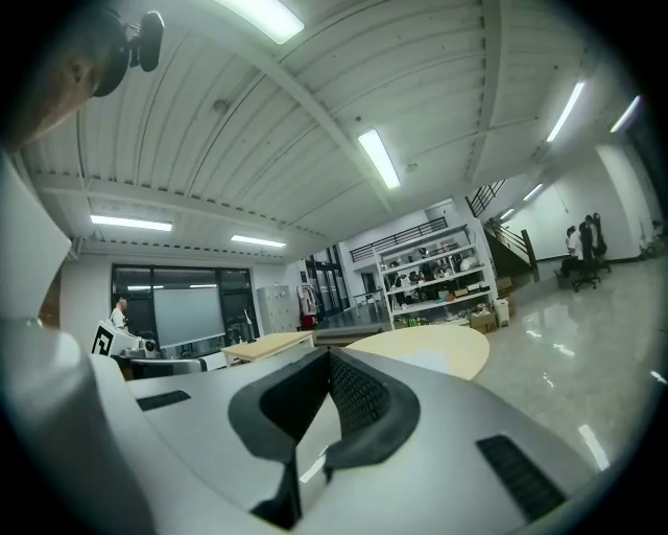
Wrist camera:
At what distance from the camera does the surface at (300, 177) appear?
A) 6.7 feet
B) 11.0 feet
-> A
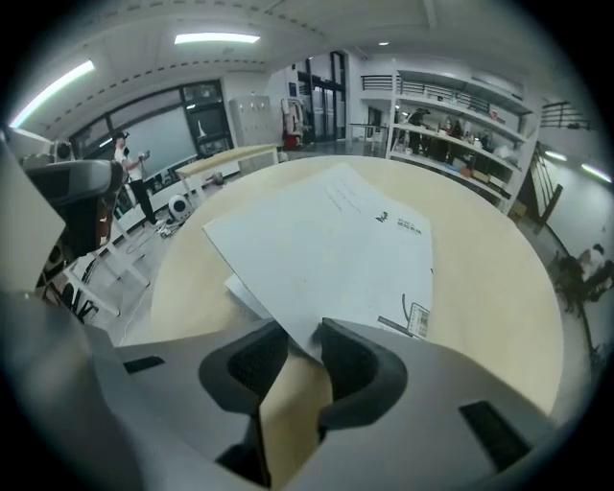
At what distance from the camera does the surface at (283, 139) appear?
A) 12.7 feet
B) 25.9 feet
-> A
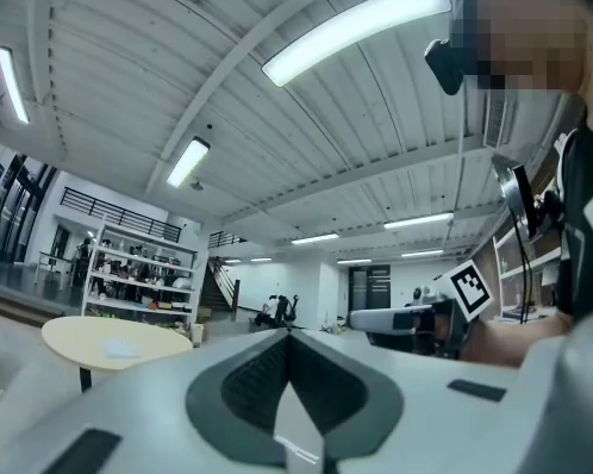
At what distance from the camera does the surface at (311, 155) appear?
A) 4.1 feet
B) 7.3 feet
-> B
